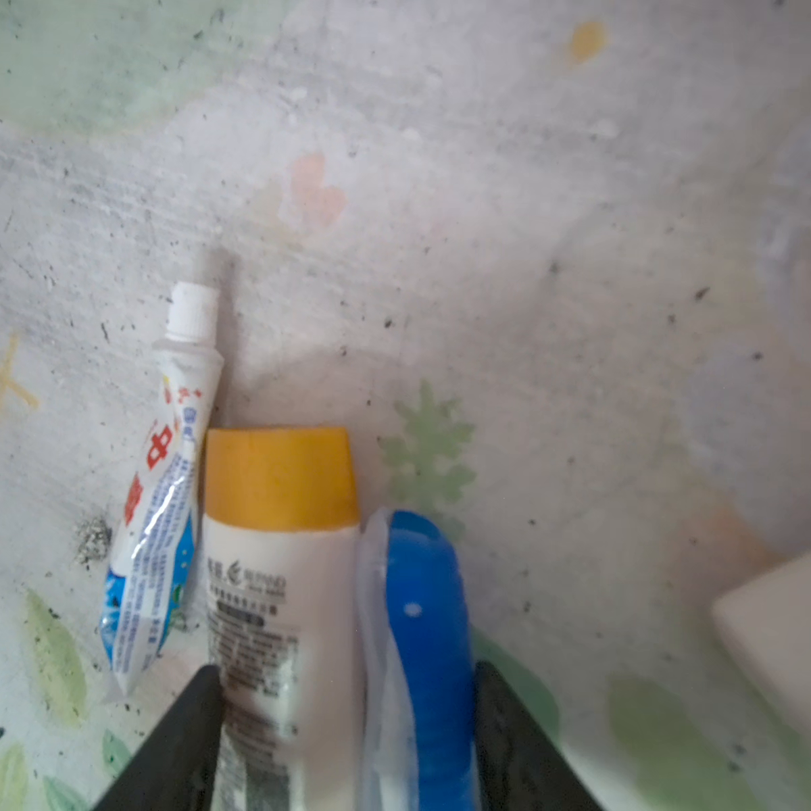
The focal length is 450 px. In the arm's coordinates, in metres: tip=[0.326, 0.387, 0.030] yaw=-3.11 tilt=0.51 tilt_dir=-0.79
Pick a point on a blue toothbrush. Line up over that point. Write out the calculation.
Blue toothbrush: at (424, 597)
Going straight down, the gripper lands at: (346, 683)
Gap right in the image ≈ 0.017 m
Gap up in the image ≈ 0.021 m
Image right, in the arm's axes = (cos(yaw), sin(yaw)) = (cos(-3.11), sin(-3.11)) = (-1.000, -0.032)
Image up, in the arm's axes = (-sin(yaw), cos(yaw)) = (0.032, -1.000)
Move = gap right · image right + gap up · image up = 0.017 · (-1.000, -0.032) + 0.021 · (0.032, -1.000) = (-0.016, -0.022) m
Goal = tip + move = (0.326, 0.387) + (-0.016, -0.022) = (0.310, 0.365) m
Length of the move = √((-0.016)² + (-0.022)²) = 0.027 m
Lined up before moving (within 0.02 m)? 0.027 ≥ 0.02, so no
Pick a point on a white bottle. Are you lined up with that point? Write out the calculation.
White bottle: at (276, 561)
Going straight down, the gripper lands at: (346, 683)
Gap right in the image ≈ -0.010 m
Gap up in the image ≈ 0.027 m
Image right, in the arm's axes = (cos(yaw), sin(yaw)) = (cos(-3.11), sin(-3.11)) = (-1.000, -0.032)
Image up, in the arm's axes = (-sin(yaw), cos(yaw)) = (0.032, -1.000)
Move = gap right · image right + gap up · image up = -0.010 · (-1.000, -0.032) + 0.027 · (0.032, -1.000) = (0.011, -0.027) m
Goal = tip + move = (0.326, 0.387) + (0.011, -0.027) = (0.337, 0.360) m
Length of the move = √(0.011² + (-0.027)²) = 0.029 m
Lined up (within 0.02 m)? 0.029 ≥ 0.02, so no
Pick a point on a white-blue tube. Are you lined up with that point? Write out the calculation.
White-blue tube: at (164, 505)
Going straight down, the gripper lands at: (346, 683)
Gap right in the image ≈ -0.051 m
Gap up in the image ≈ 0.030 m
Image right, in the arm's axes = (cos(yaw), sin(yaw)) = (cos(-3.11), sin(-3.11)) = (-1.000, -0.032)
Image up, in the arm's axes = (-sin(yaw), cos(yaw)) = (0.032, -1.000)
Move = gap right · image right + gap up · image up = -0.051 · (-1.000, -0.032) + 0.030 · (0.032, -1.000) = (0.052, -0.028) m
Goal = tip + move = (0.326, 0.387) + (0.052, -0.028) = (0.378, 0.359) m
Length of the move = √(0.052² + (-0.028)²) = 0.059 m
Lined up (within 0.02 m)? 0.059 ≥ 0.02, so no
